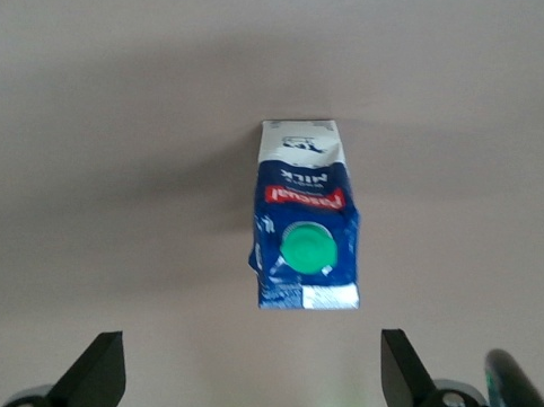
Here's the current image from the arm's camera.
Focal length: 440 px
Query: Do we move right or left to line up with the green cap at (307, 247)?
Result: I'm going with right.
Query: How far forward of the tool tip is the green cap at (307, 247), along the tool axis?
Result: About 0.113 meters along the axis.
